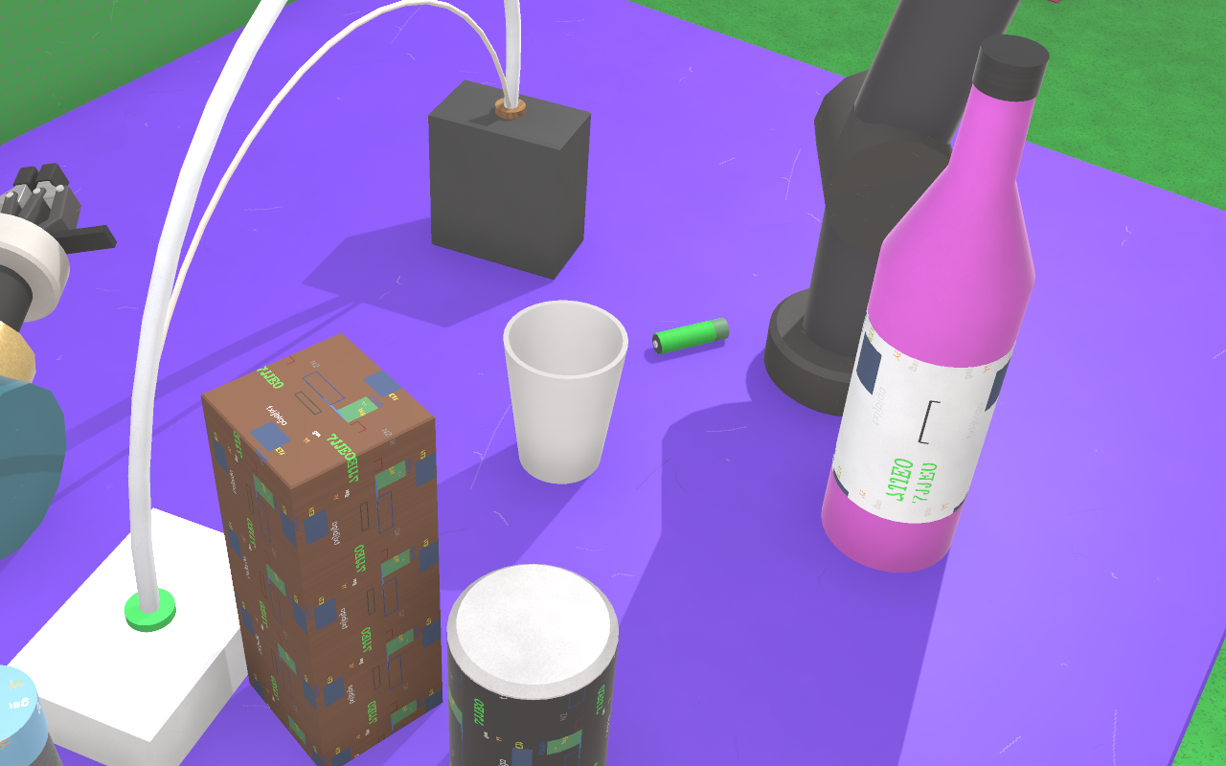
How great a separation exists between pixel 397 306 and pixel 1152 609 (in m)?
0.503

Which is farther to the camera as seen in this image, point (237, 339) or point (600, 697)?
point (237, 339)

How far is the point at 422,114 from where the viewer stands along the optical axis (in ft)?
3.722

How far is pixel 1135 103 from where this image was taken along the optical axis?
2.524 meters

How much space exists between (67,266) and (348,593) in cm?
34.7

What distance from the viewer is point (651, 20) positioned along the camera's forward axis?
1.285 metres

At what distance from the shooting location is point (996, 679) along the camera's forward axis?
738 mm

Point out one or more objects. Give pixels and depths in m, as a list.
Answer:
- can (531, 669): 0.587 m
- battery (691, 335): 0.920 m

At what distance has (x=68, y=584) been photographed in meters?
0.747

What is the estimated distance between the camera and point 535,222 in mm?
950

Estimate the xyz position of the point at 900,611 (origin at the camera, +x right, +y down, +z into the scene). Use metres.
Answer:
(0.156, 0.124, 0.769)

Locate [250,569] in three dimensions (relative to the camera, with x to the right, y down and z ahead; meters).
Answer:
(-0.160, 0.082, 0.626)

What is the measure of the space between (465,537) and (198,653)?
17.1 centimetres

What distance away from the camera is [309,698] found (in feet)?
2.087

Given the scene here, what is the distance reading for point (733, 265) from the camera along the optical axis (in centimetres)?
100.3

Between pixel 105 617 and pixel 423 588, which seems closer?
pixel 423 588

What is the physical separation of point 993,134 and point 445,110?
16.34 inches

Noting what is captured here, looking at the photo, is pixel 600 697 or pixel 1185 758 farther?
pixel 1185 758
